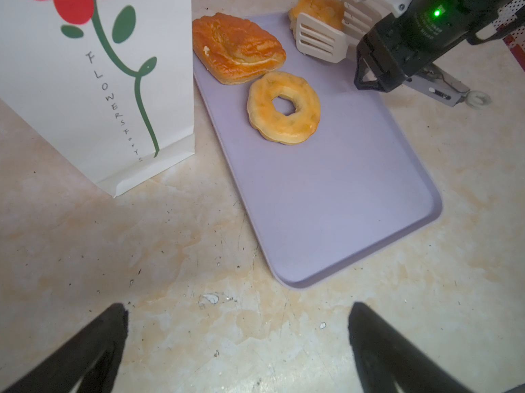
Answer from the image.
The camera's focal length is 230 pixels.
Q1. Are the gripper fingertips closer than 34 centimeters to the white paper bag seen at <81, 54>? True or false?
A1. True.

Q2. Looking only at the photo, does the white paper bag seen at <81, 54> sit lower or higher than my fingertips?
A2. Higher.

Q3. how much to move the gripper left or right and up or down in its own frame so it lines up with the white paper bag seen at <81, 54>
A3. Left: 8.0 centimeters, then up: 9.2 centimeters.

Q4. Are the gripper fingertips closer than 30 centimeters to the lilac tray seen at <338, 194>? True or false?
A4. True.

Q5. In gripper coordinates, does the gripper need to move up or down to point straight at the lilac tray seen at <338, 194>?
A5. Down.

